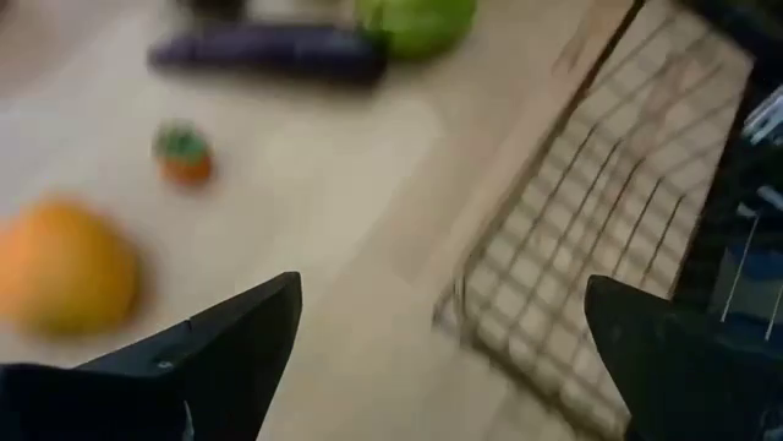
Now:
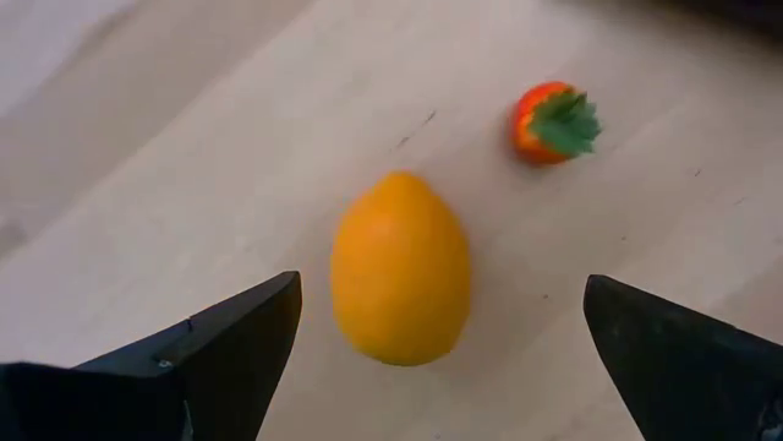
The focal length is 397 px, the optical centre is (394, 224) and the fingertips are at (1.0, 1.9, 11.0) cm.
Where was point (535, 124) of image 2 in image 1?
[159, 153]
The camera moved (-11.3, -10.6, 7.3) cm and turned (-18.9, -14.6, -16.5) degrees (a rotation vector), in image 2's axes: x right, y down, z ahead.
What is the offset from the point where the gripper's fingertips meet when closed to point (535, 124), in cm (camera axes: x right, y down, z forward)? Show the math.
Same point in image 1: (159, 153)
Lens distortion: small
With the camera's turn undone = (159, 153) rotated by (18.9, 14.6, 16.5) degrees = (305, -34)
Shift in x = 305 - 535 = -230 px
Pixels from centre = 305 - 394 = -89 px
Depth = (focal length * move right - pixels from centre * move ahead) / shift = (397 * (-11.3) - (-89) * 7.3) / (-230) = (-4486.1 - (-649.7)) / (-230) = -3836.4 / (-230) = 16.7 cm
Right of the camera = (x - centre x) * depth / focal length = (535 - 394) * 16.7 / 397 = 5.9 cm
Down from the camera = (y - centre y) * depth / focal length = (124 - 224) * 16.7 / 397 = -4.2 cm
Offset = (right, down, depth) - fingertips = (5.9, -4.2, 16.7) - (1.0, 1.9, 11.0) = (4.9, -6.1, 5.7) cm
Between the fingers? no
